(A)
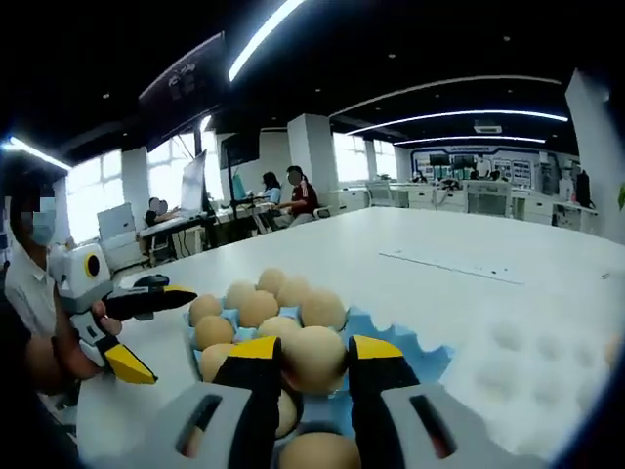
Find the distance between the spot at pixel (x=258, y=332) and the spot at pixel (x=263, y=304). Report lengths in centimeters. 4.5cm
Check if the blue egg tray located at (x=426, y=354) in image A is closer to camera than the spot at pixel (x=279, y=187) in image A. Yes
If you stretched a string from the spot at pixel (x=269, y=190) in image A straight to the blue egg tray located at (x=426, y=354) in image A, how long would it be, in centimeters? 273.7cm
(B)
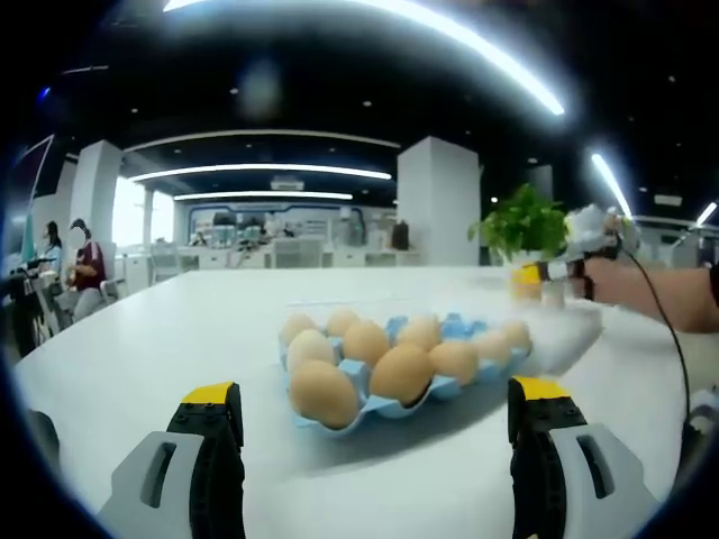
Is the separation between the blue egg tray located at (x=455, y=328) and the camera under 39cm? Yes
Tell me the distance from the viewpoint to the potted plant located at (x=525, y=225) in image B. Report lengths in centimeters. 61.9cm
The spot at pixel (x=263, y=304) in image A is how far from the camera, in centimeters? 18.7cm
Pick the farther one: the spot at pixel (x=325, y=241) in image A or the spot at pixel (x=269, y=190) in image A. The spot at pixel (x=269, y=190) in image A
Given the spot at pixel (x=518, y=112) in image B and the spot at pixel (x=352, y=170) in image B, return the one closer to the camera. The spot at pixel (x=518, y=112) in image B
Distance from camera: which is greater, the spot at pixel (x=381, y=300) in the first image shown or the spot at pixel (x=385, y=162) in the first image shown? The spot at pixel (x=385, y=162) in the first image shown
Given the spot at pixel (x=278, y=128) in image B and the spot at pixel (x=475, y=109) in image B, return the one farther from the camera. The spot at pixel (x=278, y=128) in image B
